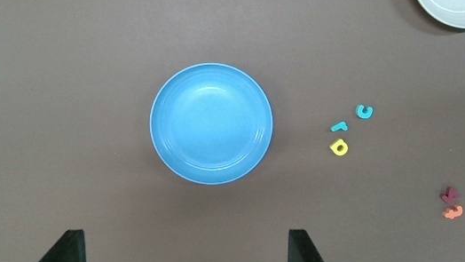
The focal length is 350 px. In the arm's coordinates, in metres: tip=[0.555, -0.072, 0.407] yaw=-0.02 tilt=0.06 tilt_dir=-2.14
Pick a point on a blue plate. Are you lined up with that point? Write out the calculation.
Blue plate: pixel (211, 112)
Spot straight below the gripper: (211, 110)
Offset right in the image ≈ 0.000 m
Offset up in the image ≈ -0.002 m
Image right, in the arm's axes = (cos(yaw), sin(yaw)) = (cos(-0.02), sin(-0.02)) = (1.000, -0.020)
Image up, in the arm's axes = (-sin(yaw), cos(yaw)) = (0.020, 1.000)
Move = offset right × image right + offset up × image up = 0.000 × (1.000, -0.020) + (-0.002) × (0.020, 1.000) = (0.000, -0.002) m
New position = tip + move = (0.555, -0.072) + (0.000, -0.002) = (0.555, -0.074) m
Distance to move = √(0.000² + (-0.002)²) = 0.002 m
Lined up (within 0.02 m)? 0.002 < 0.02, so yes
